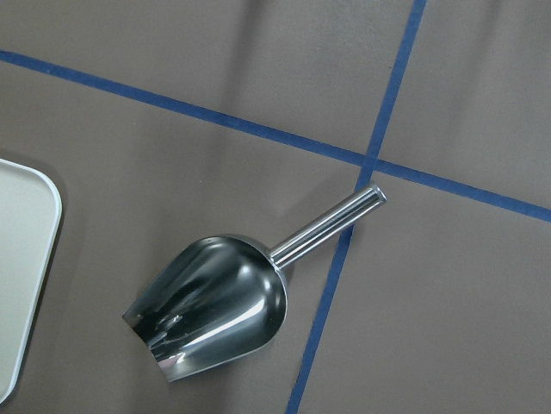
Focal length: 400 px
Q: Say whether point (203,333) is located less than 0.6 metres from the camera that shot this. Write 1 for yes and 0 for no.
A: 1
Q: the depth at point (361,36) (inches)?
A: 12.9
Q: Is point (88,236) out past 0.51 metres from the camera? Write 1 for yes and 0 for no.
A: 0
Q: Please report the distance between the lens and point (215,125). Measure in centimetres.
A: 33.7
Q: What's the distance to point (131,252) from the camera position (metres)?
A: 0.346
